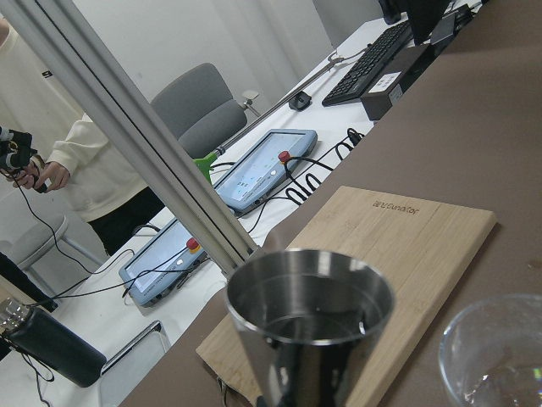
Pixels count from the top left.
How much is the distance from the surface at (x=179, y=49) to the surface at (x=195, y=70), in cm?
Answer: 41.1 cm
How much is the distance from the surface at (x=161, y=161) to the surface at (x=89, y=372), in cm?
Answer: 52.2 cm
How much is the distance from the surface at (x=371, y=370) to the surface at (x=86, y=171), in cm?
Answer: 118.2 cm
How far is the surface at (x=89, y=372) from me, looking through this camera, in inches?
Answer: 30.4 in
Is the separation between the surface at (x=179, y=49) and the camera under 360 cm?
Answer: Yes
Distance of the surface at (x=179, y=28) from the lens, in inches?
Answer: 96.2 in
